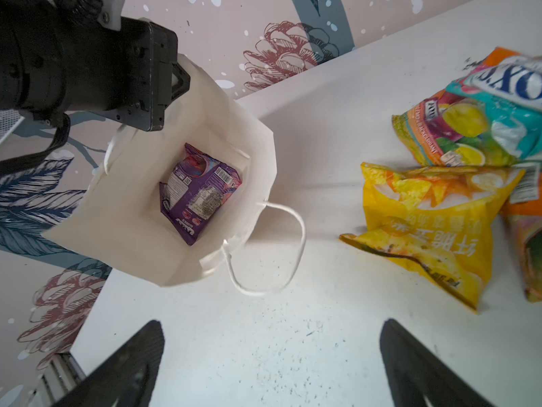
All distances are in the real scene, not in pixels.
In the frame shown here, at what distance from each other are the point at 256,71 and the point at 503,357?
25.39 inches

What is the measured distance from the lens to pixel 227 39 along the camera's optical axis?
21.76 inches

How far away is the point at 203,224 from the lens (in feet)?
1.083

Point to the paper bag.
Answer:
[116,211]

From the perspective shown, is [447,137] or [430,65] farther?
[430,65]

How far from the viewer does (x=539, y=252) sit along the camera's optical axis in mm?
170

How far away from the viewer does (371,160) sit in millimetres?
325

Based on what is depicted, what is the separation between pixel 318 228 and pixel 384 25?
395 mm

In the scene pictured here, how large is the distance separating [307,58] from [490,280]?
513mm

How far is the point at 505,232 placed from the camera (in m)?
0.208

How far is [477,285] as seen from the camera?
189 millimetres

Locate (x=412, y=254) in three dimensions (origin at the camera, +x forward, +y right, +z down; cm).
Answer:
(20.5, 12.8, 4.3)

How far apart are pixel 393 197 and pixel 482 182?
2.78 inches

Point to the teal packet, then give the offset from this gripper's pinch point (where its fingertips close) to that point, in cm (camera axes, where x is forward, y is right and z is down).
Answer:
(524,105), offset (8.6, 20.5, -12.3)

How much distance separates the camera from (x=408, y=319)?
0.222m

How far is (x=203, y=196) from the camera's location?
320 mm

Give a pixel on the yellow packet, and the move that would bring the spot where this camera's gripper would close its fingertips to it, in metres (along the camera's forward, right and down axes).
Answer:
(430, 217), offset (0.112, 0.145, -0.037)

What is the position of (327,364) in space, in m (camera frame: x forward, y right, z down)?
(0.244, 0.060, 0.159)

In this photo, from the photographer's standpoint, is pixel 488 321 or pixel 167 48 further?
pixel 488 321

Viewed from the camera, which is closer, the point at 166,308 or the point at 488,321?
the point at 488,321
